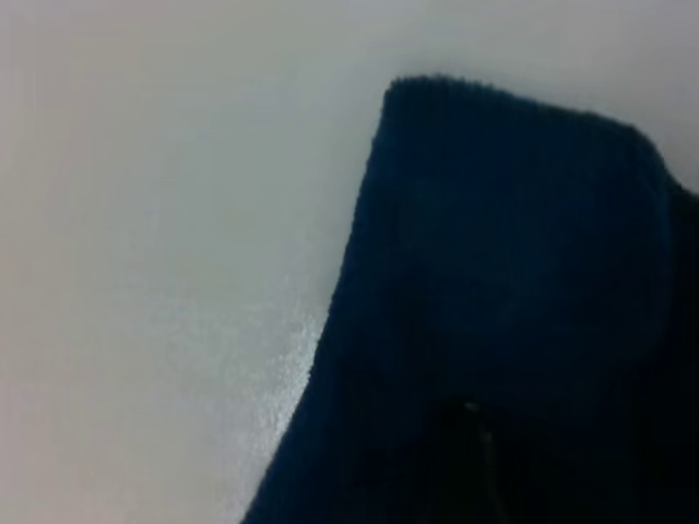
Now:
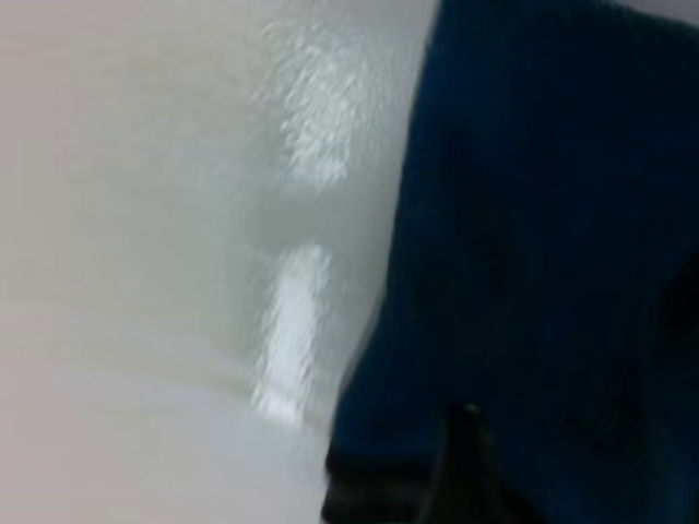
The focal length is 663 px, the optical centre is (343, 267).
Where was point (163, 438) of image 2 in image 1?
out of view
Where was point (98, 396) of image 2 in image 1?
[122, 466]
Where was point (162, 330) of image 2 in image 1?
[223, 388]
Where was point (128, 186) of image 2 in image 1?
[235, 212]
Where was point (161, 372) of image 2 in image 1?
[206, 444]
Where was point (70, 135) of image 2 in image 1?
[192, 150]
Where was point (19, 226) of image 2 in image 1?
[105, 237]
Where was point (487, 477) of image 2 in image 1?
on the gripper
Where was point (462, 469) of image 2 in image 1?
on the gripper
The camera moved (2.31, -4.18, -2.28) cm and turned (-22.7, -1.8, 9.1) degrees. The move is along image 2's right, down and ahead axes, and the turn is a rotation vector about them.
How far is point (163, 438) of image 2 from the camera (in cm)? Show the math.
Match in image 1: out of view, so can't triangulate
Depth by eye ≈ 17.3 cm
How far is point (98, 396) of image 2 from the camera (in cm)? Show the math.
Match in image 1: (122, 466)
Lens distortion: small
Corrected for the turn = (122, 466) rotated by (22.7, 1.8, -9.1) degrees = (166, 227)
Parallax in y = 227 − 396 = -169 px
Pixels from centre = 227 − 267 = -40 px
Depth = (focal length × move down − pixels from centre × move ahead) / parallax = (663 × (-4.18) − (-40) × (-2.28)) / (-169) = (-2771.34 − 91.2) / (-169) = -2862.54 / (-169) = 16.9 cm
